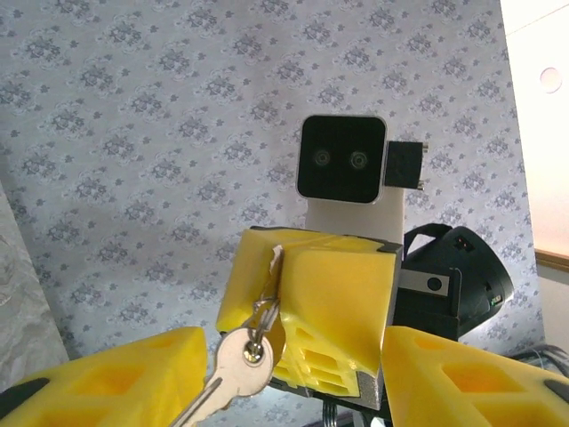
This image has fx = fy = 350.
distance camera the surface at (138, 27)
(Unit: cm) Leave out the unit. 58.0
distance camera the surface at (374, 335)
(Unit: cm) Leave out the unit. 9.1
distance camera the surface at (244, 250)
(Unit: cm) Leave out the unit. 10.3
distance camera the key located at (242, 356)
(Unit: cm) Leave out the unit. 7.7
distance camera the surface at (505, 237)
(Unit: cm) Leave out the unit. 76.4
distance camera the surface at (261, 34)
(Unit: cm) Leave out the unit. 61.8
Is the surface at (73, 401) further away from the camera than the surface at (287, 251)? no
